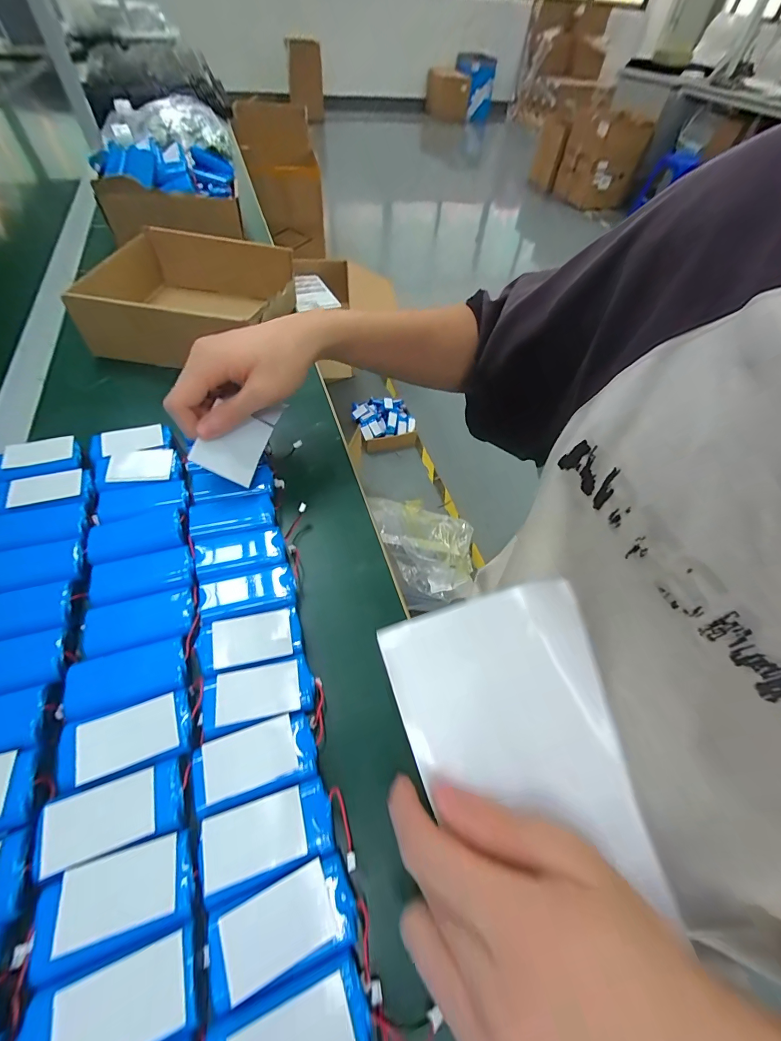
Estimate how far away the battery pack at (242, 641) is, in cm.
26.6
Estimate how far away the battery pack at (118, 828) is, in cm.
20.0
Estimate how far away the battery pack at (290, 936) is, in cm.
18.5
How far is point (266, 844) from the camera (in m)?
0.198
